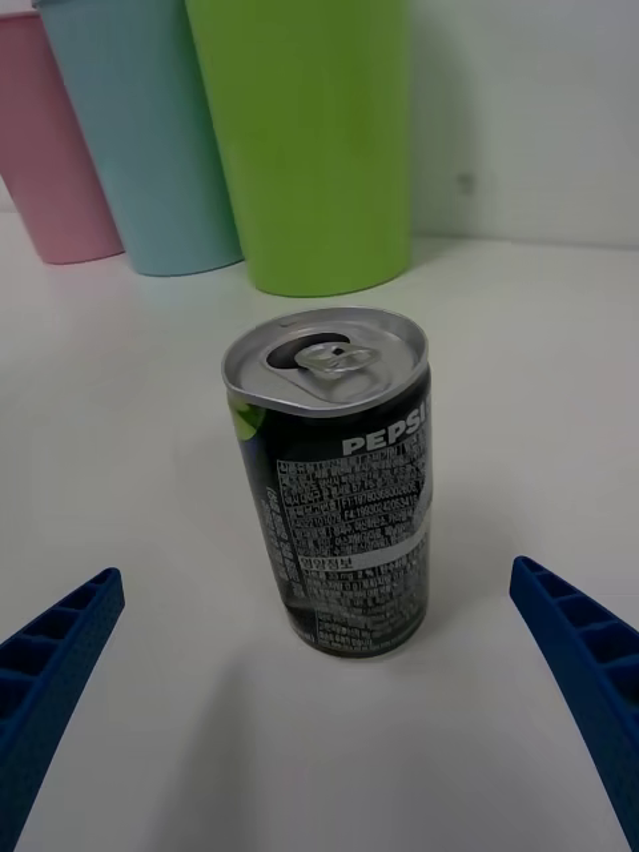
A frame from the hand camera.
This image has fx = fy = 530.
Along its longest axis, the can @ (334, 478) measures 11.0 cm.
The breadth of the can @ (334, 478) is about 4.8 cm.
